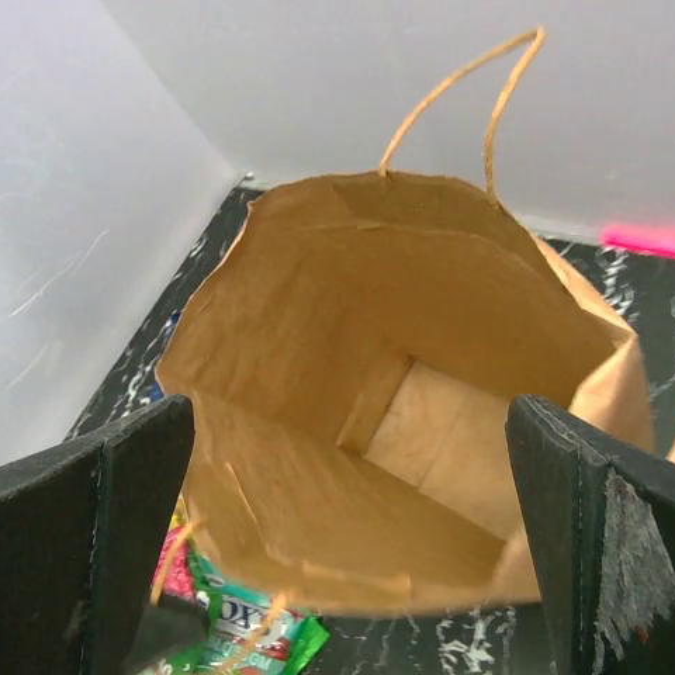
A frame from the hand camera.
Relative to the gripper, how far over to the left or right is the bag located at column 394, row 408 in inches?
1.0 inches right

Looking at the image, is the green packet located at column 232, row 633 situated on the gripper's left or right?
left

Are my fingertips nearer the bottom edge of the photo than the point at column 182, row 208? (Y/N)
Y

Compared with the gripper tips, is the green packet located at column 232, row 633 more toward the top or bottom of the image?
bottom

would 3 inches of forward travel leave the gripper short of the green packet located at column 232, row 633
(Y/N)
N

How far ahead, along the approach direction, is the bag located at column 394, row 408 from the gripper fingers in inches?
9.0 inches

